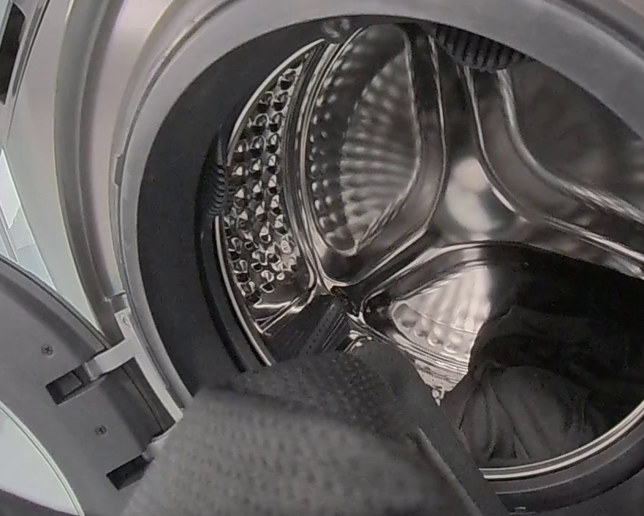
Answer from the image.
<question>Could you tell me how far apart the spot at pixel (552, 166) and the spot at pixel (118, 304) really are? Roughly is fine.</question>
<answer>407mm</answer>
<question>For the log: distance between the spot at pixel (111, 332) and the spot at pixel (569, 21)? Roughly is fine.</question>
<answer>340mm</answer>
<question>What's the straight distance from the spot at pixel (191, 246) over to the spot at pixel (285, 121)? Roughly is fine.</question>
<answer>264mm</answer>
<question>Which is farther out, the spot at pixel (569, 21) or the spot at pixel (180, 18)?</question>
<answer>The spot at pixel (180, 18)</answer>
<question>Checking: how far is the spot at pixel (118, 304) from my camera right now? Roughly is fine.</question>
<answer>279mm</answer>
